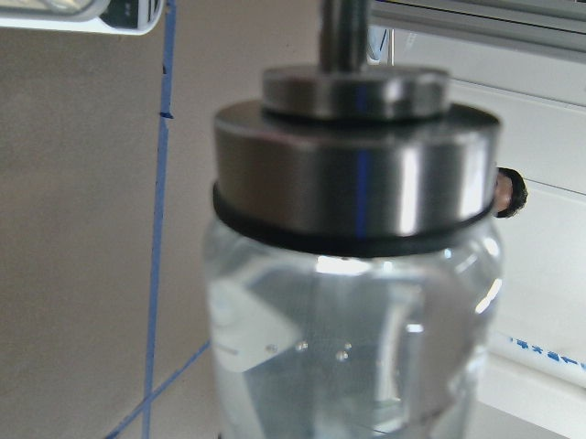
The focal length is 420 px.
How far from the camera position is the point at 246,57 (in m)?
0.367

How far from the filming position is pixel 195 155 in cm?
34.1

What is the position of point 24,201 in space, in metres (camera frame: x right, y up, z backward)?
(-0.136, 0.008, -0.213)

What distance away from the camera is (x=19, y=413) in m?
0.254

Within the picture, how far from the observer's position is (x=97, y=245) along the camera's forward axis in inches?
10.67

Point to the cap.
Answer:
(358, 175)

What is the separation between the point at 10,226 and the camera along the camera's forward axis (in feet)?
0.689

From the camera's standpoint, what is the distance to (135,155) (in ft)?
0.910

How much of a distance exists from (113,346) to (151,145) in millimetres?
154

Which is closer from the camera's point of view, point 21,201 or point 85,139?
point 21,201

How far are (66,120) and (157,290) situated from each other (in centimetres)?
17.1

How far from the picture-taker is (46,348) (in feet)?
0.844

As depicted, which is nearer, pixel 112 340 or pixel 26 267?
pixel 26 267

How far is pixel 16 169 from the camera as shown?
8.02 inches

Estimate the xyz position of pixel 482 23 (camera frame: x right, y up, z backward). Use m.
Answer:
(0.230, 0.238, -0.516)

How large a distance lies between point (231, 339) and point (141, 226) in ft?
0.349

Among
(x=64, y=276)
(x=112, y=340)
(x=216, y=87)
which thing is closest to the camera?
(x=64, y=276)

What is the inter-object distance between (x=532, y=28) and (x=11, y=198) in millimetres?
553
